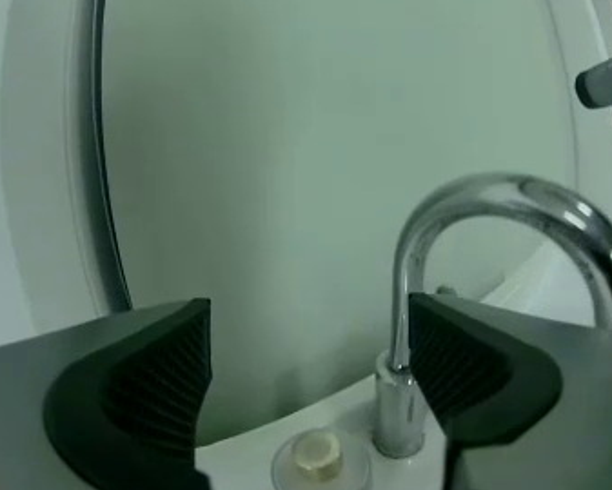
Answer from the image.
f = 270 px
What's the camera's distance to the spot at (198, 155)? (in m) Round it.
0.30 metres
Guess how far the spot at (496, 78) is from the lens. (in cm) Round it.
51 centimetres
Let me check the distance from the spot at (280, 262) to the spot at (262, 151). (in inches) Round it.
6 inches
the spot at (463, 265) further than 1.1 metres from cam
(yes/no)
no
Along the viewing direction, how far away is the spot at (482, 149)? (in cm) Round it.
52 centimetres
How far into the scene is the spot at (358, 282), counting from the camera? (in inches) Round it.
17 inches
